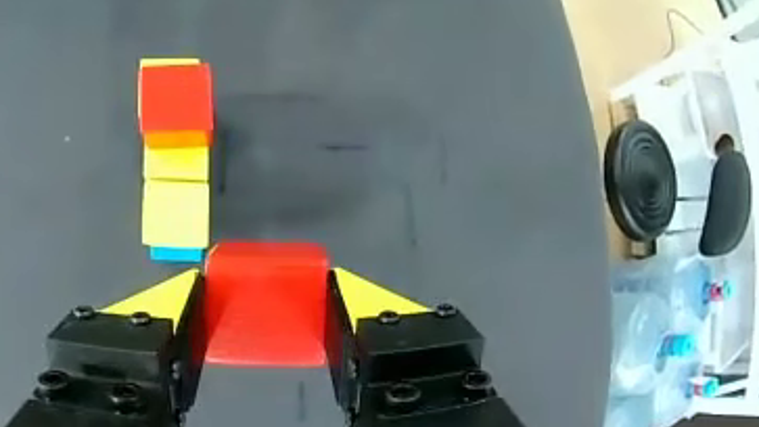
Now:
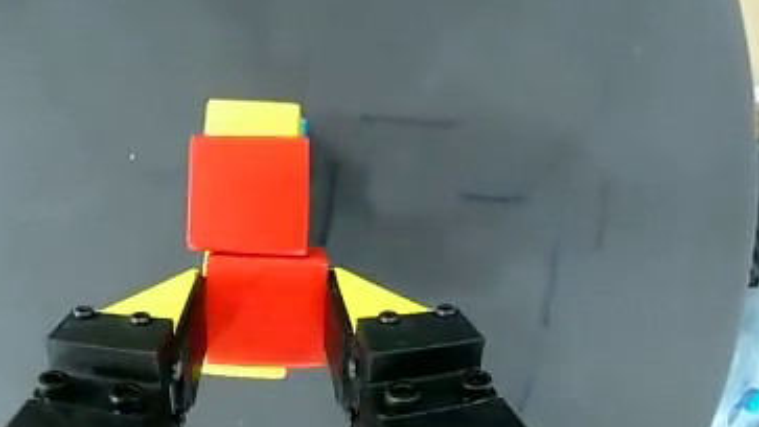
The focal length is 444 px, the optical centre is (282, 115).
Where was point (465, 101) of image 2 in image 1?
[317, 81]
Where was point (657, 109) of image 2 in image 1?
[482, 77]
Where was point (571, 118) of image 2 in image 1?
[405, 87]
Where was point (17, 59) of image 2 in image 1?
out of view
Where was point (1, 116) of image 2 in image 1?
out of view
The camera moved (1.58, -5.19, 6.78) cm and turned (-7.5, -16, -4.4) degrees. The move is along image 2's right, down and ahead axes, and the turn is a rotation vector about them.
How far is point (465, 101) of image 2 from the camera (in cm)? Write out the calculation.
In image 1: (317, 81)
Lens distortion: too large to triangulate
Depth ≈ 22.4 cm
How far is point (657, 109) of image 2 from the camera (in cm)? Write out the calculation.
In image 1: (482, 77)
Lens distortion: too large to triangulate
Depth ≈ 20.7 cm
